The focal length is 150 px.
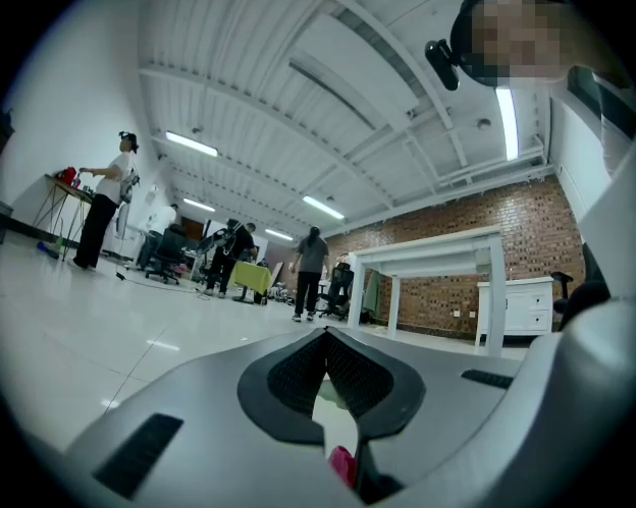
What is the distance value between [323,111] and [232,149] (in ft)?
6.838

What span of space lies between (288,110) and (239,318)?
9.762 ft

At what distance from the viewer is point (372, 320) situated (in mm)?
2977

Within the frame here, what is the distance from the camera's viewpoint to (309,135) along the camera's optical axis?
215.7cm

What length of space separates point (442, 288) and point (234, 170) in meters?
4.812

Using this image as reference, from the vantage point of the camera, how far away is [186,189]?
4.278m

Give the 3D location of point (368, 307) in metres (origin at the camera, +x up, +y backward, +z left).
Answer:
(-0.972, -2.602, -0.898)

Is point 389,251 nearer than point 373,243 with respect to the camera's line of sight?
Yes

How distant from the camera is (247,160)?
2.973 m

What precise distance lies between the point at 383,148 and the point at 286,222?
4260 mm

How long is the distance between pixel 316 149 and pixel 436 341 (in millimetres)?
3503

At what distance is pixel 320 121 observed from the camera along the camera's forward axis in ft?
6.440

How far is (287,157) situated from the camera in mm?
2800

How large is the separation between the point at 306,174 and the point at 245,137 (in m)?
1.485

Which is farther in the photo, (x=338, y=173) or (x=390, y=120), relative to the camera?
(x=338, y=173)

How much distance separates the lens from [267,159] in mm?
2908

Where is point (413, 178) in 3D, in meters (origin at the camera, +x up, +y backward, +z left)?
(1.528, -2.625, -1.920)

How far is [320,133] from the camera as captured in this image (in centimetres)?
218.1

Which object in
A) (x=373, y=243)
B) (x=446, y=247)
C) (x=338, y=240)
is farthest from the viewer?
(x=338, y=240)

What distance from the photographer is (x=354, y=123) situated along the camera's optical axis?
74.38 inches

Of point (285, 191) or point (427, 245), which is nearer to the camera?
point (427, 245)

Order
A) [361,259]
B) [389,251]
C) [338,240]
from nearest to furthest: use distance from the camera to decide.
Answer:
[389,251] < [361,259] < [338,240]

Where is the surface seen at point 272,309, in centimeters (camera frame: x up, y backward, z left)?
(-103.7, -270.6, 83.9)
